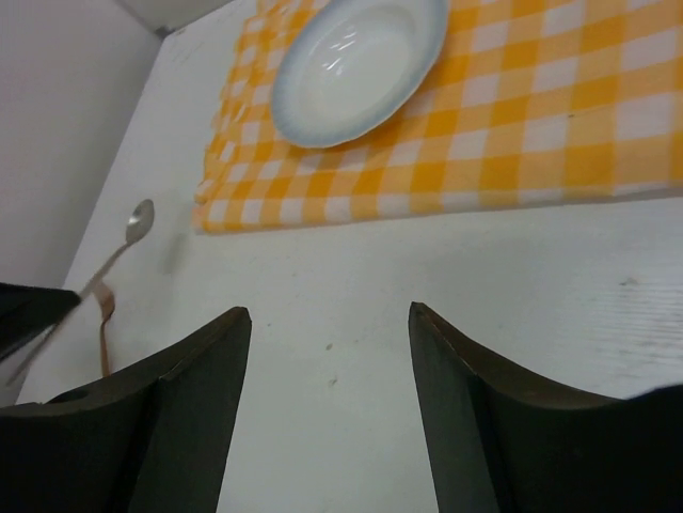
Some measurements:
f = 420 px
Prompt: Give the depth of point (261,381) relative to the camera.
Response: The depth of point (261,381) is 34.8 cm.

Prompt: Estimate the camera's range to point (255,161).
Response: From where the picture was taken, point (255,161) is about 44.6 cm away.

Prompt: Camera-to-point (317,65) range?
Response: The range from the camera to point (317,65) is 41.4 cm.

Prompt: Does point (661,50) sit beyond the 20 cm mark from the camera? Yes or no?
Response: yes

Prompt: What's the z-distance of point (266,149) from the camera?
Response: The distance from the camera to point (266,149) is 44.7 cm.

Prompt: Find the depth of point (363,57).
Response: Relative to the camera, point (363,57) sits at a depth of 39.5 cm.

